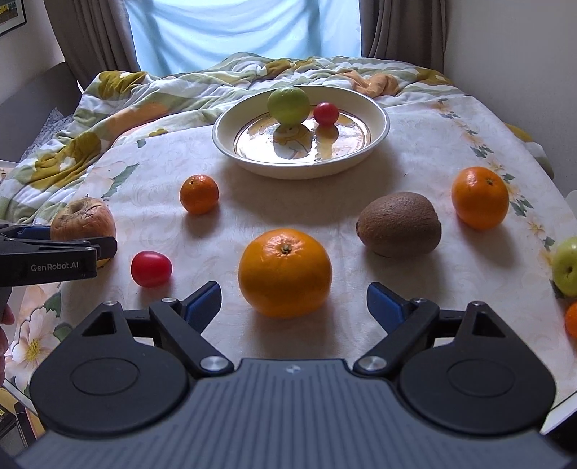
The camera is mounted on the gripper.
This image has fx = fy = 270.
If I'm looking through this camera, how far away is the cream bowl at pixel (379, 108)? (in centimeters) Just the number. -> 28
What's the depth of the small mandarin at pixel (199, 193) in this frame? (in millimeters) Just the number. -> 223
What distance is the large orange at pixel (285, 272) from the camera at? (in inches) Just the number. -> 6
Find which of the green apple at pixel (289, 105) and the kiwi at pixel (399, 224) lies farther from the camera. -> green apple
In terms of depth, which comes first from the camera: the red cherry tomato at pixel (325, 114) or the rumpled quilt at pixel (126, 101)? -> red cherry tomato
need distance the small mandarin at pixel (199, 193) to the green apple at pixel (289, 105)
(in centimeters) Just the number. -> 15
